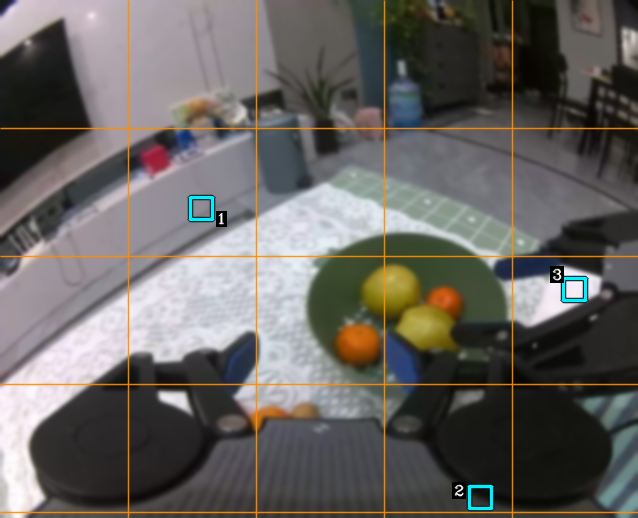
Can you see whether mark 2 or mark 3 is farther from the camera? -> Mark 3 is farther.
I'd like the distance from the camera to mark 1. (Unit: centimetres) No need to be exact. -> I'd say 150 centimetres.
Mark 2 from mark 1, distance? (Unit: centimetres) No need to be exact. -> They're about 165 centimetres apart.
